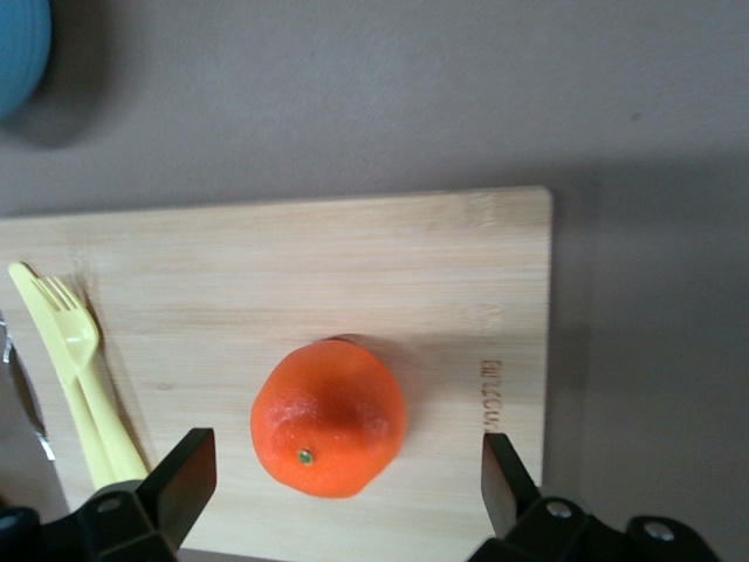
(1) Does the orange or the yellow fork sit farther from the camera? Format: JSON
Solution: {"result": "yellow fork"}
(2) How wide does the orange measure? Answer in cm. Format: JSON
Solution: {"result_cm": 7.4}
